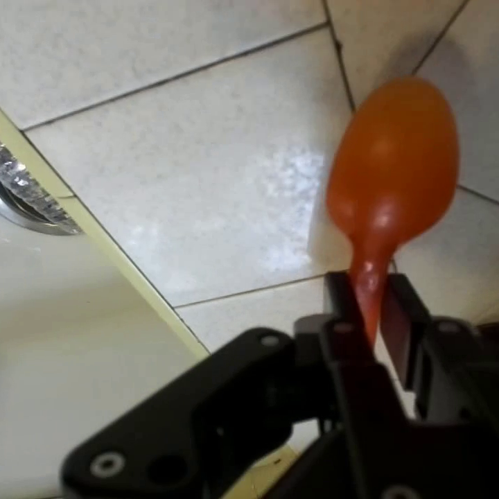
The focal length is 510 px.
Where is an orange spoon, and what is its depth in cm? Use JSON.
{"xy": [396, 155], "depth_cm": 14.3}
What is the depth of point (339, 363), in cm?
10.6
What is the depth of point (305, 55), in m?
0.151
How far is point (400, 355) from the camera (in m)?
0.144
